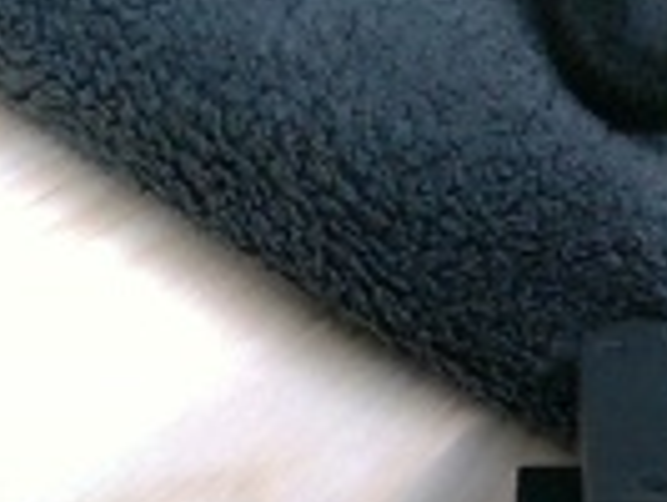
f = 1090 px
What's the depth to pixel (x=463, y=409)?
9.5 centimetres
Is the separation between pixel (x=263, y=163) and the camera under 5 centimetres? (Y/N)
N
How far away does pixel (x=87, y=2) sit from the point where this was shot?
10.7 centimetres
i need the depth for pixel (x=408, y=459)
9.3 centimetres
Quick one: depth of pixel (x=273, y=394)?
11.2 centimetres
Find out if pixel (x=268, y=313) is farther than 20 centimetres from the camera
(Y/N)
N
